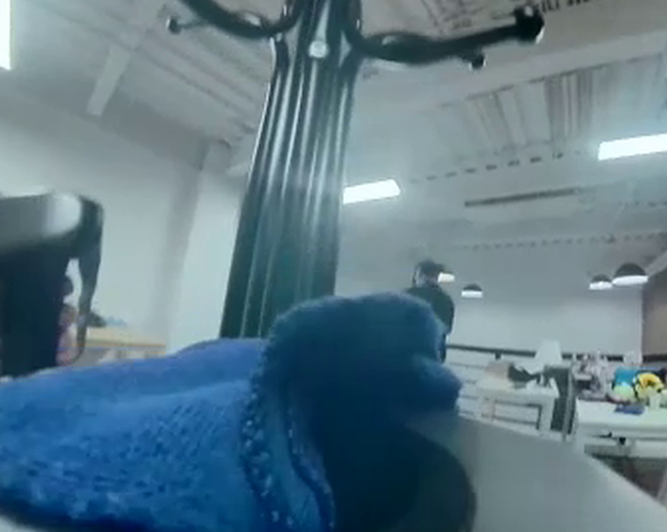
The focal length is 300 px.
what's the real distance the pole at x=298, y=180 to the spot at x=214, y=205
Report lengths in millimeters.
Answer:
3451
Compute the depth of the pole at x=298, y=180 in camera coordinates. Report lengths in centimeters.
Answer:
14.6
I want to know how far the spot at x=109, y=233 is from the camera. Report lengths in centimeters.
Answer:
244.1
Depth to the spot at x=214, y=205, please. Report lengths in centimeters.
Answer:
324.2
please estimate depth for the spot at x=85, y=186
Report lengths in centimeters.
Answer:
221.4
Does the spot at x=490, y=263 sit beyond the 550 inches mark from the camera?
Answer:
No
